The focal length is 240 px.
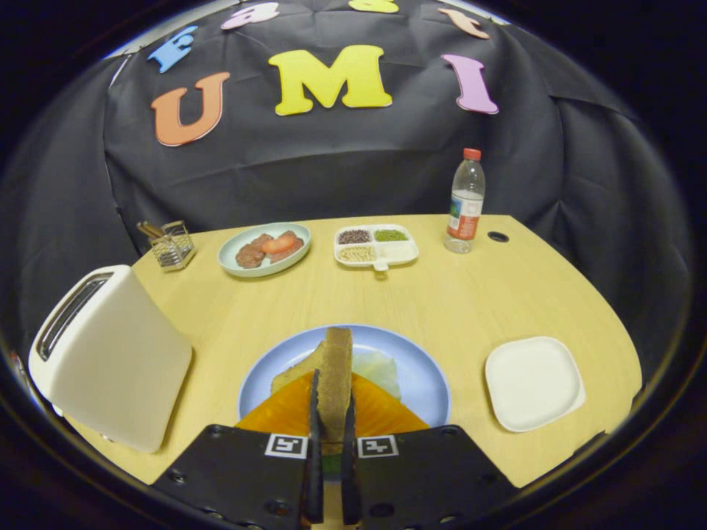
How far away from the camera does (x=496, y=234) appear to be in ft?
1.799

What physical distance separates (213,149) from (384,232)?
62.7 centimetres

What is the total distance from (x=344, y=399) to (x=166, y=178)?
0.923 m

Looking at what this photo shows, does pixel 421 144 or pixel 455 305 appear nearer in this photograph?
pixel 455 305

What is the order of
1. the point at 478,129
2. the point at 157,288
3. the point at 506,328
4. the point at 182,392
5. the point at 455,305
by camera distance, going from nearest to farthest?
the point at 182,392
the point at 506,328
the point at 455,305
the point at 157,288
the point at 478,129

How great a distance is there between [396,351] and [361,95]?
2.505 ft

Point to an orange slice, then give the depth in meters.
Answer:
[289,411], 0.085 meters

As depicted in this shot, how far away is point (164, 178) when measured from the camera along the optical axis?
0.581m

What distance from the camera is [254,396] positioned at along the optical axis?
18.8 centimetres

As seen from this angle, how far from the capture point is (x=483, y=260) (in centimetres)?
44.5

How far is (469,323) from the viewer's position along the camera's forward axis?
29.1 centimetres

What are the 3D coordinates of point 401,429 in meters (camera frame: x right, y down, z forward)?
(0.021, 0.077, 0.072)

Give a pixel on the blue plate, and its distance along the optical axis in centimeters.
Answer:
(427,380), 20.4 centimeters

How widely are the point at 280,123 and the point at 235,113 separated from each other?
16.7 centimetres

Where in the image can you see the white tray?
(532, 383)

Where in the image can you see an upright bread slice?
[336,376]

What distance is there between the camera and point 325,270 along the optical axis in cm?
42.9

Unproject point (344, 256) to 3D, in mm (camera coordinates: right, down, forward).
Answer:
(-17, -18, 445)

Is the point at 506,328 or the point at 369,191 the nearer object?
the point at 506,328

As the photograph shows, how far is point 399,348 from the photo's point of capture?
0.242 m

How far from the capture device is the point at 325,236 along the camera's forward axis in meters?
0.561
